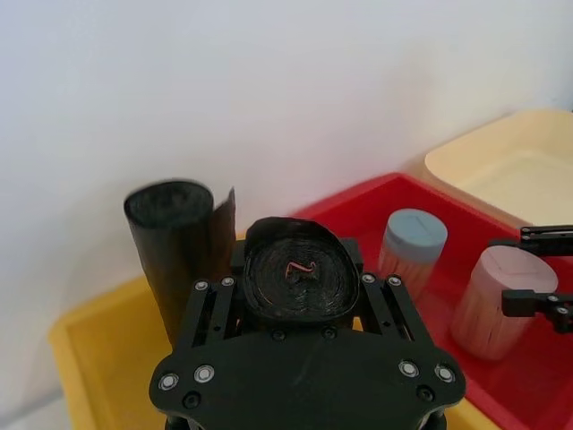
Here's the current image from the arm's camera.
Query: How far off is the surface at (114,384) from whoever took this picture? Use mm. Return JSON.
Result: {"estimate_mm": 267}
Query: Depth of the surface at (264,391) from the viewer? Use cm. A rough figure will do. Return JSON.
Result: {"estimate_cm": 11}
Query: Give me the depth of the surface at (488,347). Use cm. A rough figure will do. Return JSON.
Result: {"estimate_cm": 28}
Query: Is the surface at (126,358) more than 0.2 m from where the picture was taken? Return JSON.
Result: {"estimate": true}
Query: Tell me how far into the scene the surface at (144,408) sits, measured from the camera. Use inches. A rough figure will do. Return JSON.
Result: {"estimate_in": 10}
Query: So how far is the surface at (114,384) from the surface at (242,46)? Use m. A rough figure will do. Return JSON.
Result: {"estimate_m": 0.26}
